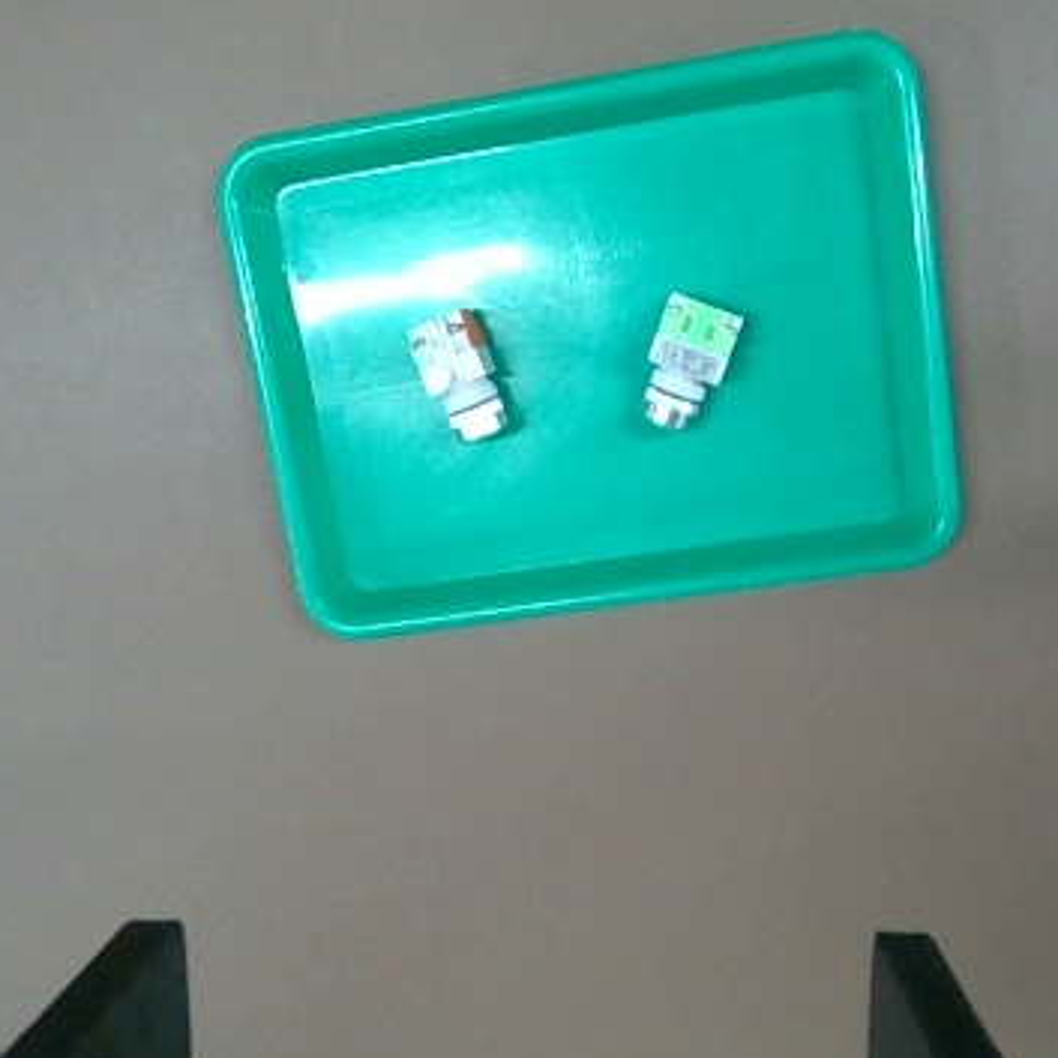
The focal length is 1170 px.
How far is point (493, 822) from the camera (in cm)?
64.9
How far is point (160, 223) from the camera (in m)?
0.592
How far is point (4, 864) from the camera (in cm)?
67.6
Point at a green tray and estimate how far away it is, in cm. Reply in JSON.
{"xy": [597, 520], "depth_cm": 60.9}
